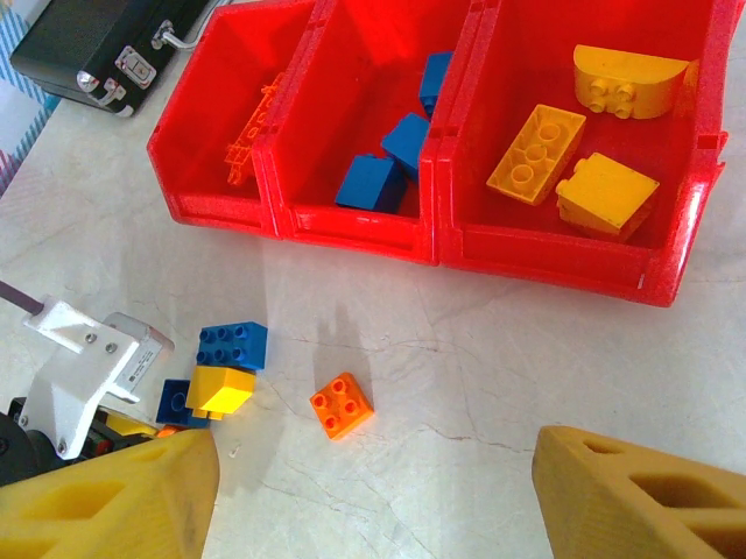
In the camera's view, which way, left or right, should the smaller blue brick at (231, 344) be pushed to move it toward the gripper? right
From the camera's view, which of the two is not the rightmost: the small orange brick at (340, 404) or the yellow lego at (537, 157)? the small orange brick
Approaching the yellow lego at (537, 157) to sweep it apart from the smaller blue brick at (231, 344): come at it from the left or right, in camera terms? left
